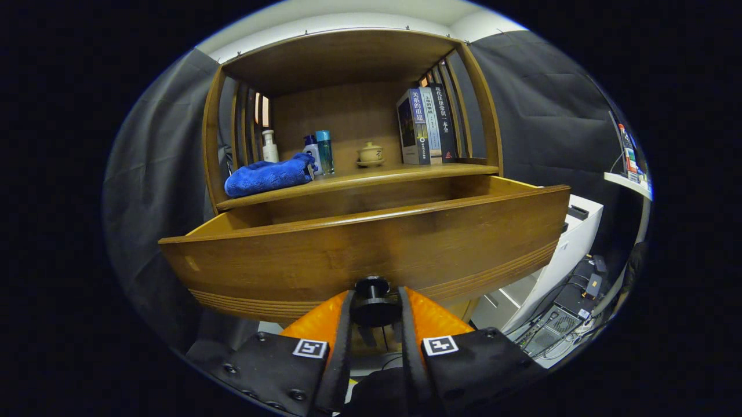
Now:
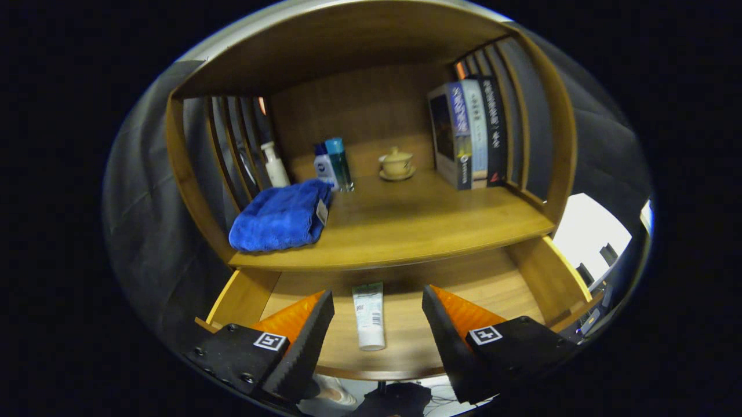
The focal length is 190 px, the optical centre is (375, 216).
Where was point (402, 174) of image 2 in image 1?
[374, 159]
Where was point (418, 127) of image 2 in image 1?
[389, 130]
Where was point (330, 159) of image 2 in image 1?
[318, 146]
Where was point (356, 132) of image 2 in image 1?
[339, 133]
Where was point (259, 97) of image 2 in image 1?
[266, 98]
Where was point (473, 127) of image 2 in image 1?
[428, 118]
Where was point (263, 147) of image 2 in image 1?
[264, 132]
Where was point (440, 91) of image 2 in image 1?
[405, 97]
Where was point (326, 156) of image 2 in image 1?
[314, 144]
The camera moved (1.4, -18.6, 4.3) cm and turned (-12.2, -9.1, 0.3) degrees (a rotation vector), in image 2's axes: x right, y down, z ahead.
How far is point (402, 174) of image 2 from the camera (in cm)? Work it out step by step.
Match in image 1: (374, 159)
Lens distortion: too large to triangulate
Estimated depth ≈ 44.6 cm
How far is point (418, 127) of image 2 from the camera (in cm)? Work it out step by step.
Match in image 1: (389, 130)
Lens distortion: too large to triangulate
Estimated depth ≈ 46.1 cm
